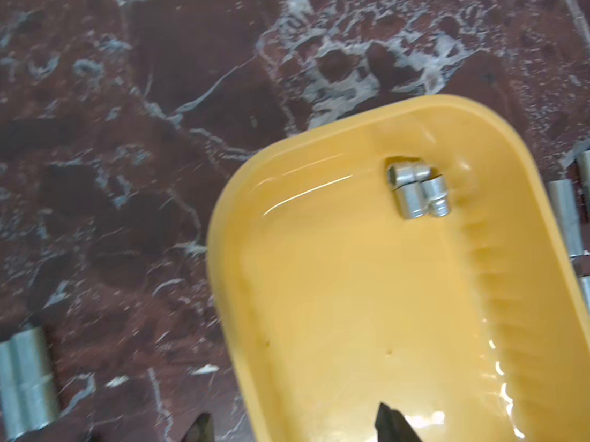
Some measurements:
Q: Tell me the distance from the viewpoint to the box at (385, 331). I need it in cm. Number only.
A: 22.4
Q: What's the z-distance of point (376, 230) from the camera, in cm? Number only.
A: 23.0
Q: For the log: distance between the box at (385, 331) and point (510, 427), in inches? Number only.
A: 3.9
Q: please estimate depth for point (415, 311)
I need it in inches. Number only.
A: 8.9
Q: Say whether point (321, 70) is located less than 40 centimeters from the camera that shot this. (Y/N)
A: Y
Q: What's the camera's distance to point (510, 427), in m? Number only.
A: 0.227
